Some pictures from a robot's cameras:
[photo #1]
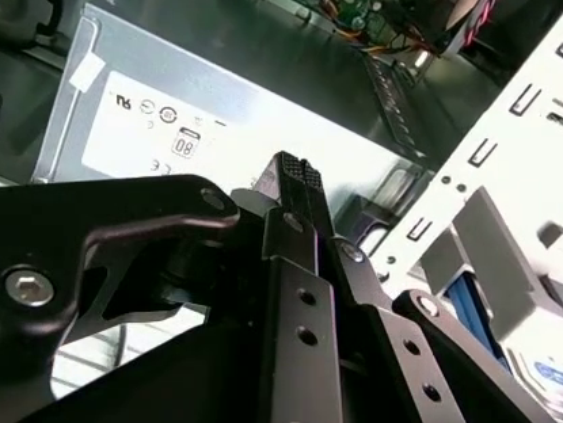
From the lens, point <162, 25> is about 7.9 in away.
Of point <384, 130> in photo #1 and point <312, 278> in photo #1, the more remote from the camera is point <384, 130> in photo #1.
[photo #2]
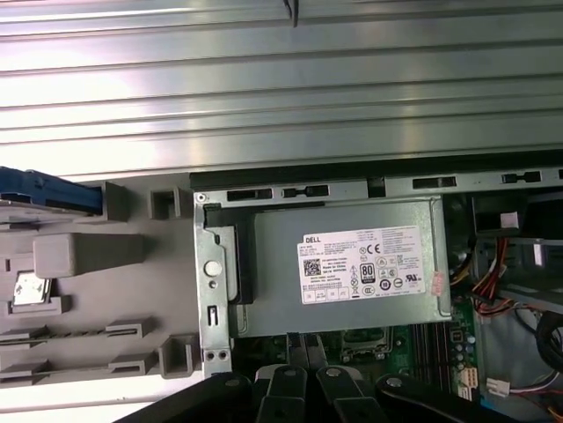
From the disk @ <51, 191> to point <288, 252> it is 7.3 in.
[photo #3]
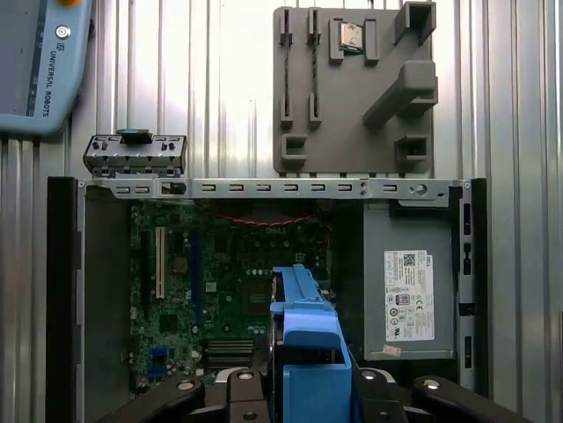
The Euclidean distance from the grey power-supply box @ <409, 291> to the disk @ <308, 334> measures 8.5 in.
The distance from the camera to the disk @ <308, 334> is 4.4 in.
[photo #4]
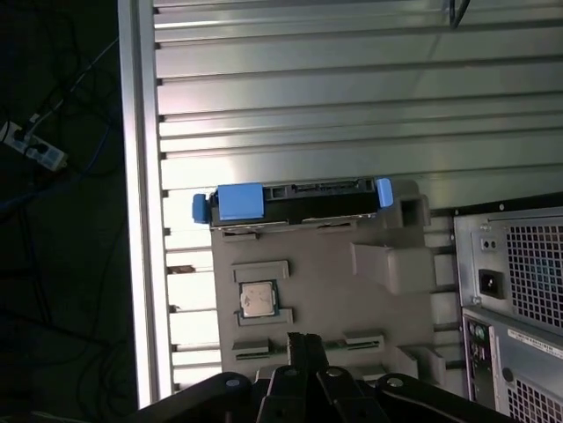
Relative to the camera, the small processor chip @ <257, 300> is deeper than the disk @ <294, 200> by 5.3 in.
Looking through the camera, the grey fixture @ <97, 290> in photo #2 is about 14.2 in away.
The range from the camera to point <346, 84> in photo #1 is 10.1 in.
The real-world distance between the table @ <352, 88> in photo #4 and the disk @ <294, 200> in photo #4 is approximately 8.5 in.
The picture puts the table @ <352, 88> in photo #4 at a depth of 14.6 in.
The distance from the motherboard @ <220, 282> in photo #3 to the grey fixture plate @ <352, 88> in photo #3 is 11.9 in.
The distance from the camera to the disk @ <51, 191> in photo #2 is 10.2 in.
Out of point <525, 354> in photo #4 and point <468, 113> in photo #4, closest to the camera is point <525, 354> in photo #4.
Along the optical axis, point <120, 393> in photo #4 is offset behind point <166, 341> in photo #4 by 31.1 in.
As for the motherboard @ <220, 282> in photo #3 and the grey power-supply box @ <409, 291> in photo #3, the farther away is the motherboard.
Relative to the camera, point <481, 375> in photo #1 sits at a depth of 4.1 in.
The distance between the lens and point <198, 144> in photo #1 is 8.3 in.
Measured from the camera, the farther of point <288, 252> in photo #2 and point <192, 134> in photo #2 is point <192, 134> in photo #2.
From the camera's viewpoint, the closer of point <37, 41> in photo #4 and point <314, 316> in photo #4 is point <314, 316> in photo #4.
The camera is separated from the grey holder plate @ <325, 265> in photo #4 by 13.9 in.
